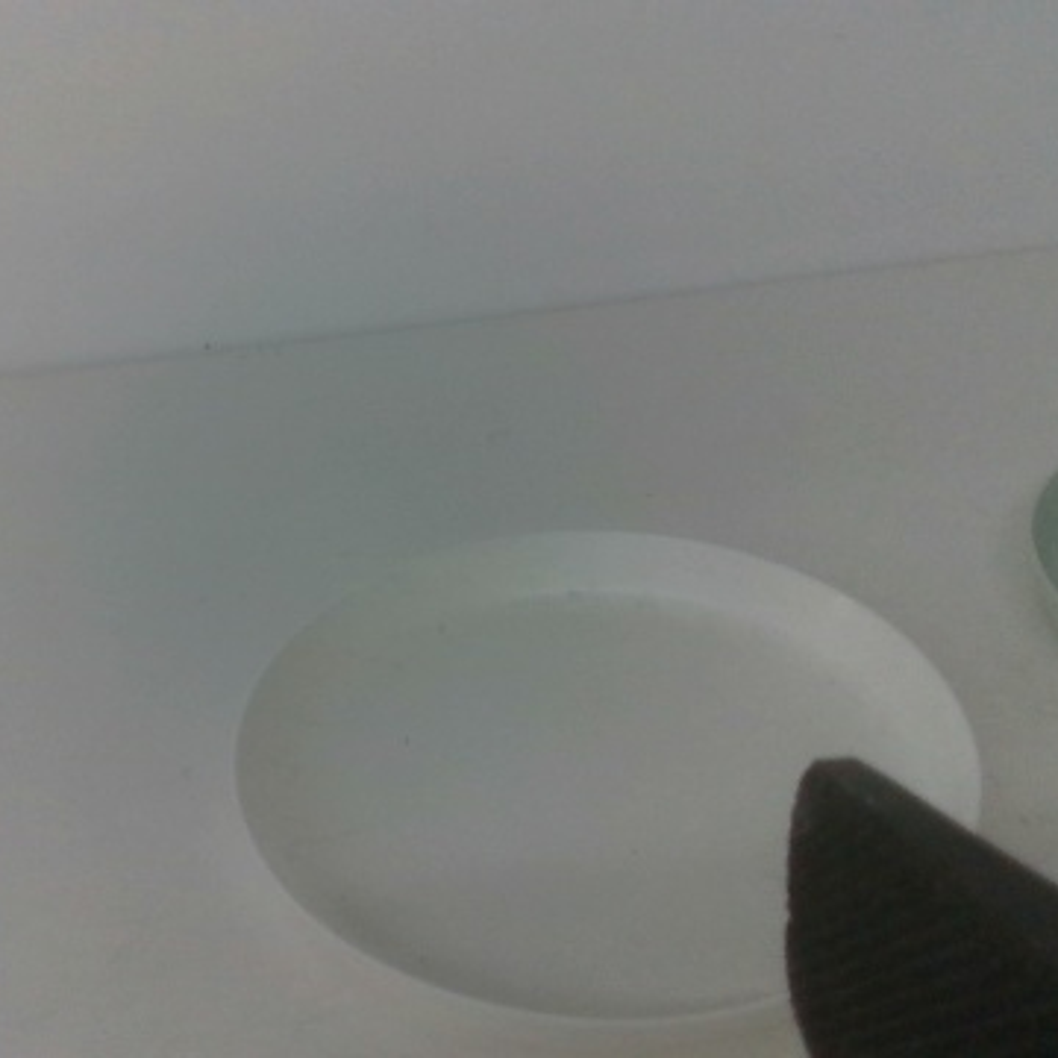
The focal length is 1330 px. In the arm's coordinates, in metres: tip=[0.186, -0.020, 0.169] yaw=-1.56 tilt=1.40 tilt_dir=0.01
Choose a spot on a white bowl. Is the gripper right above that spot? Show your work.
White bowl: at (606, 768)
Going straight down, the gripper lands: below the image
Offset right in the image ≈ 0.055 m
Offset up in the image ≈ 0.176 m
Image right, in the arm's axes = (cos(yaw), sin(yaw)) = (cos(-1.56), sin(-1.56)) = (0.011, -1.000)
Image up, in the arm's axes = (-sin(yaw), cos(yaw)) = (1.000, 0.011)
Move = offset right · image right + offset up · image up = 0.055 · (0.011, -1.000) + 0.176 · (1.000, 0.011) = (0.177, -0.053) m
New position = tip + move = (0.186, -0.020) + (0.177, -0.053) = (0.363, -0.073) m
Distance to move = √(0.177² + (-0.053)²) = 0.185 m
Lined up (within 0.02 m)? 0.185 ≥ 0.02, so no
